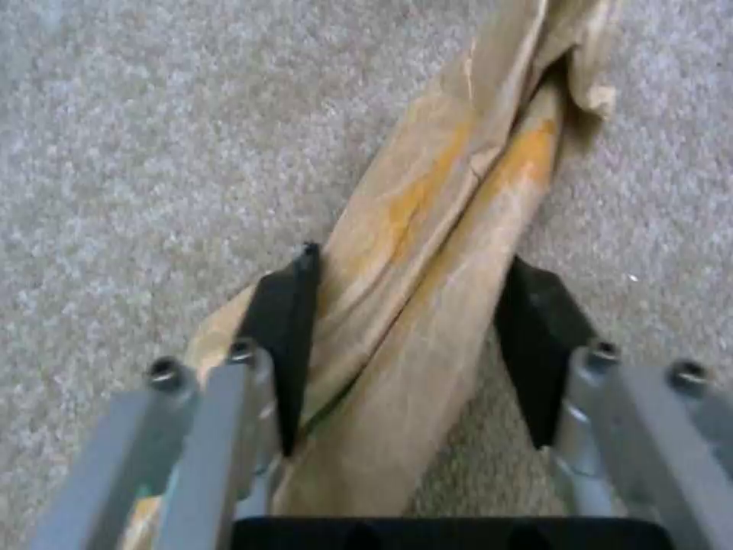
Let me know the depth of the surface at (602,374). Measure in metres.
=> Around 0.078 m.
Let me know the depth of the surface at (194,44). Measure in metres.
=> Around 0.154 m.
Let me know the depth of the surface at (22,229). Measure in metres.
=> Around 0.136 m.
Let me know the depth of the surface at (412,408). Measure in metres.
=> Around 0.103 m.
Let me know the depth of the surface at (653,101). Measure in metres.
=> Around 0.144 m.
